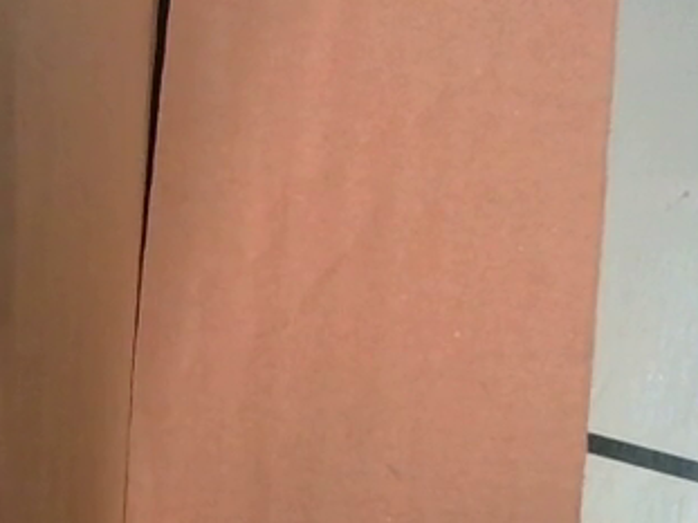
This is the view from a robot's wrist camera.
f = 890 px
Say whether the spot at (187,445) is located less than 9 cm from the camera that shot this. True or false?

True

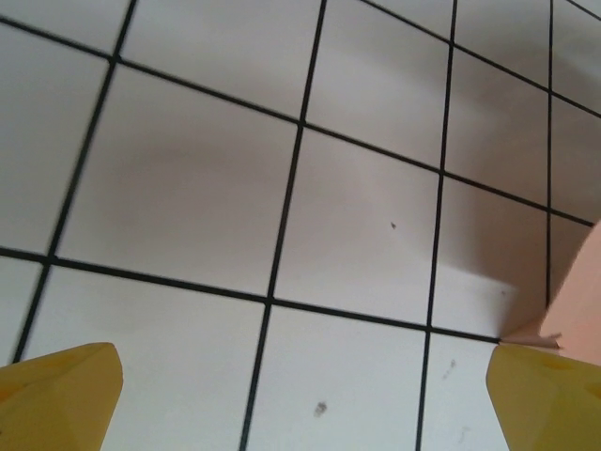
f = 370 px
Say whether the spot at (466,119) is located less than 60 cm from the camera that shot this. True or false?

True

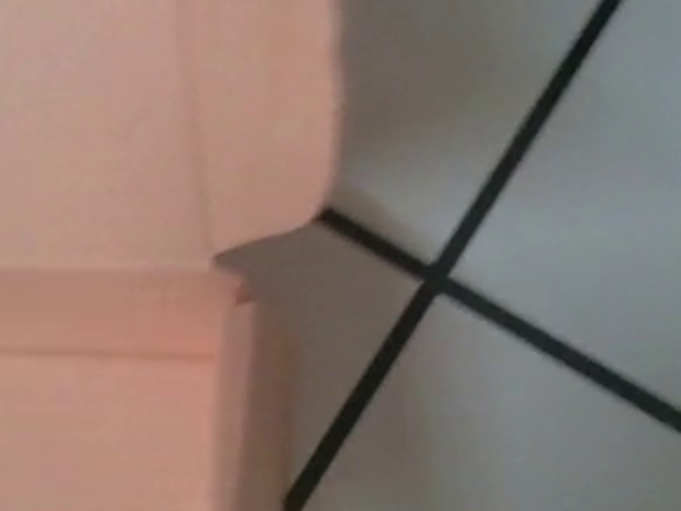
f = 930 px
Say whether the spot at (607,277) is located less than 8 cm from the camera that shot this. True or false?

False

